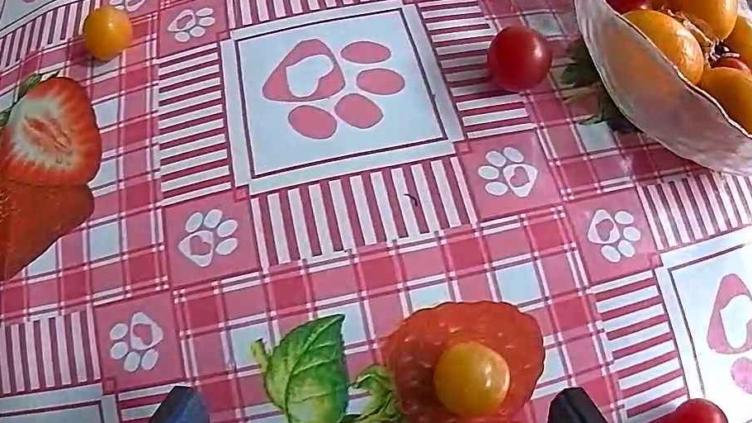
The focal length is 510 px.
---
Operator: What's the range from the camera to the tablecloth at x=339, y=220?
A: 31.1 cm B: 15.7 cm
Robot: B: 15.7 cm
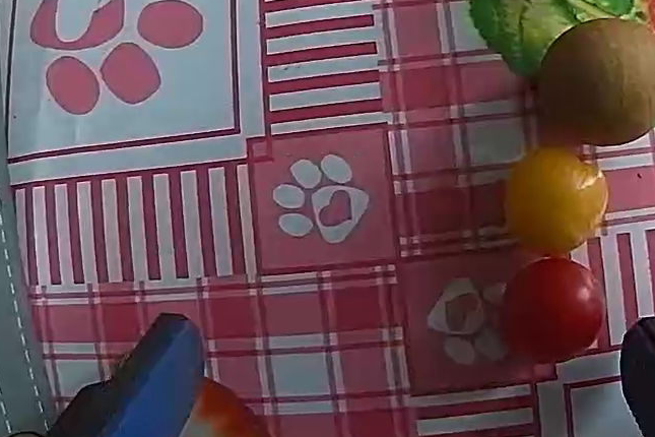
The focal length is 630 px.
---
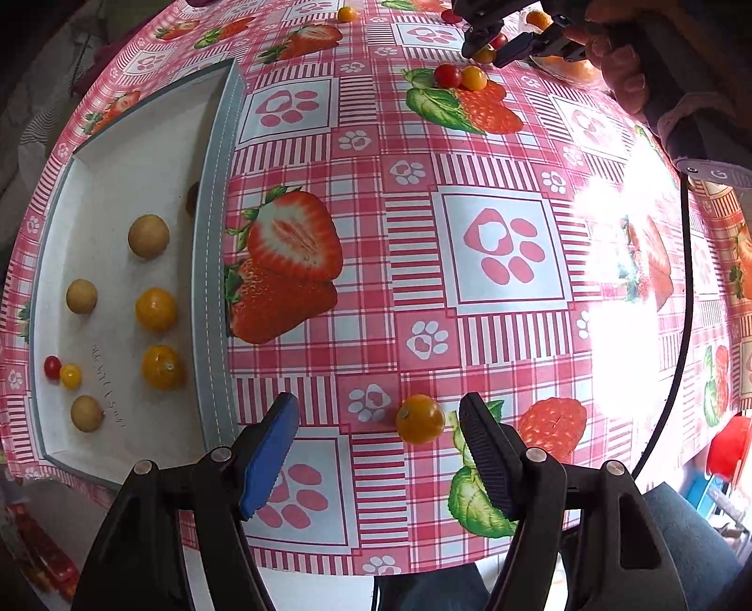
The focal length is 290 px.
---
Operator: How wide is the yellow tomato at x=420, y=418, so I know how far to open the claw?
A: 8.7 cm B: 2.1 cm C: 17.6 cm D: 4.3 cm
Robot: B: 2.1 cm
